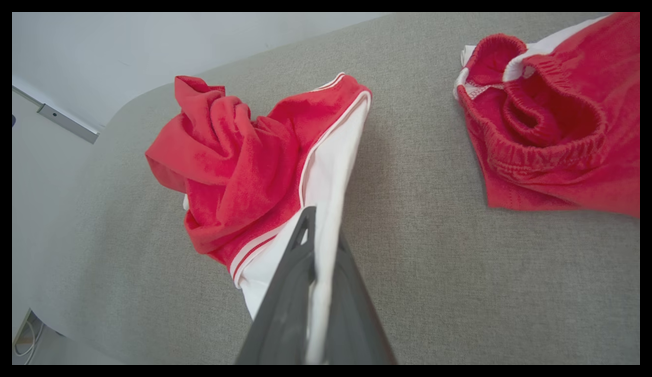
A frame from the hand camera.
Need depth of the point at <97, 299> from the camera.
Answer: It's 283 millimeters away.
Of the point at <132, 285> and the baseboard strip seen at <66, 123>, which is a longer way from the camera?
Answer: The baseboard strip seen at <66, 123>, it's more distant.
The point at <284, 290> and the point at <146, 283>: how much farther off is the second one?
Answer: Roughly 191 millimeters.
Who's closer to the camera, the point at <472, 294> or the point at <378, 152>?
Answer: The point at <472, 294> is nearer.
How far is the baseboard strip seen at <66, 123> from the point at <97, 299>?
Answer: approx 988 millimeters
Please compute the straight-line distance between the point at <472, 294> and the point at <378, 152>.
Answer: They're about 125 millimeters apart.
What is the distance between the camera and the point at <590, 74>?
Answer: Estimated at 138 millimeters.
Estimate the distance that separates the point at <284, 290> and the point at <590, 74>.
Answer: Straight line: 214 millimeters.
